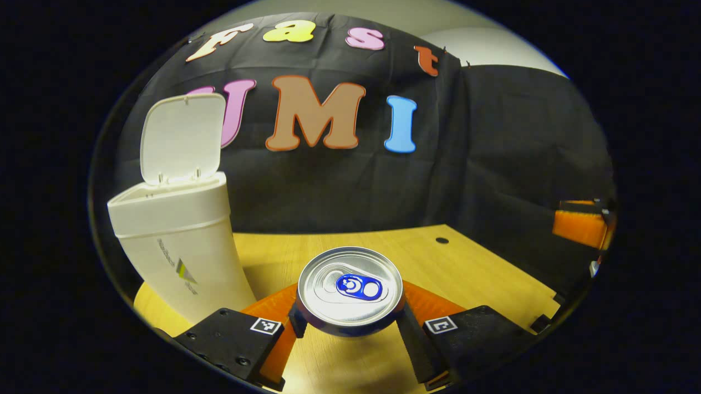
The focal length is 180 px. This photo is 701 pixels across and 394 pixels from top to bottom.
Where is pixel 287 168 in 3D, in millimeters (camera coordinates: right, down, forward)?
(-209, -109, 550)

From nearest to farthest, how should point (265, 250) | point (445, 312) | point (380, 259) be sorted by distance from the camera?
point (445, 312) → point (380, 259) → point (265, 250)

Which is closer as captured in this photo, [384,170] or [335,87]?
[335,87]

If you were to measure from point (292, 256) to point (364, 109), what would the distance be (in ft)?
1.915

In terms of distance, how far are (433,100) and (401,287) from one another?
2.578ft

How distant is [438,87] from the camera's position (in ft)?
1.815

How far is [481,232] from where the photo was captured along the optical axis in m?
0.612

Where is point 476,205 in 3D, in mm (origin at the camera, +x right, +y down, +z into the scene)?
(573, 43, 651)

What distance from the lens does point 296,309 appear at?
8.5 cm

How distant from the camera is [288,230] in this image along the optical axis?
63.6 cm

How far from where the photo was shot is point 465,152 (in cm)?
68.9

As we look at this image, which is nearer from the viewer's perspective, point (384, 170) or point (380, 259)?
point (380, 259)

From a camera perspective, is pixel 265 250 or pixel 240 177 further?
pixel 240 177

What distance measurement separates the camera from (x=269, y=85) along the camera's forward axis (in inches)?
16.40

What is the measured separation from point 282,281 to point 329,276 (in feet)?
1.032

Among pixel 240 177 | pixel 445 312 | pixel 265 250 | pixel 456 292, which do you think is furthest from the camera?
pixel 240 177

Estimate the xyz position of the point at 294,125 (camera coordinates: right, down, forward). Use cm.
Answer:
(-17.9, -26.1, 50.0)

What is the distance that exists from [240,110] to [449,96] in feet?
2.757

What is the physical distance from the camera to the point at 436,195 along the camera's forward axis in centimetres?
73.9

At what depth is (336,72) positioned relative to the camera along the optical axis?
473 millimetres

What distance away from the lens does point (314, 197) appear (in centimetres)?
61.8

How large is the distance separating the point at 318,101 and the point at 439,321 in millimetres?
627
